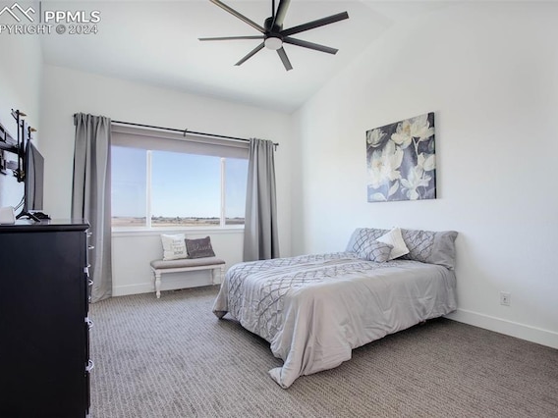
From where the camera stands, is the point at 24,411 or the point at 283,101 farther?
the point at 283,101

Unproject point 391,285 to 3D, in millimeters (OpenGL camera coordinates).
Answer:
(954, -644, -2492)

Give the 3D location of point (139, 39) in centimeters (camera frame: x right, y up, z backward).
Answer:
(-156, 190, -343)

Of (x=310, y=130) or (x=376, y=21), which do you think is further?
(x=310, y=130)

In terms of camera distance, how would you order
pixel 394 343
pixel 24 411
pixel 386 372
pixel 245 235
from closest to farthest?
pixel 24 411, pixel 386 372, pixel 394 343, pixel 245 235

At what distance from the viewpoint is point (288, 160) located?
220 inches

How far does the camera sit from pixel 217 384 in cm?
193

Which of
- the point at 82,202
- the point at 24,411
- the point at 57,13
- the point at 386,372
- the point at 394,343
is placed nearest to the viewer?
the point at 24,411

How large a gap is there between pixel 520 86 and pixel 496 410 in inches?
99.6

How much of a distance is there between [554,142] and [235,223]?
13.9 feet

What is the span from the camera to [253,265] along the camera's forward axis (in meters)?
3.02

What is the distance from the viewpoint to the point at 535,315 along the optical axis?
2.43 meters

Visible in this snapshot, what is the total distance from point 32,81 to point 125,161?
1.45 meters

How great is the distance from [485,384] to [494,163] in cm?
191

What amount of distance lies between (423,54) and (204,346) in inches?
147

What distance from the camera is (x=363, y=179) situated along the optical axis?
13.3 feet

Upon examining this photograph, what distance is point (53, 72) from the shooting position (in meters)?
3.82

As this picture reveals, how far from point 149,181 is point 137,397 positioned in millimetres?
3279

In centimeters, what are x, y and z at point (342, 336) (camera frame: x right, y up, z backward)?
(45, -90, -209)

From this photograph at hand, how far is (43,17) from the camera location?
2973 mm

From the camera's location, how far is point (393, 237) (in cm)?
333

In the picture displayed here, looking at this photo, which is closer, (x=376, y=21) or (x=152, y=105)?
(x=376, y=21)

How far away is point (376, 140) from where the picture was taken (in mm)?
3804
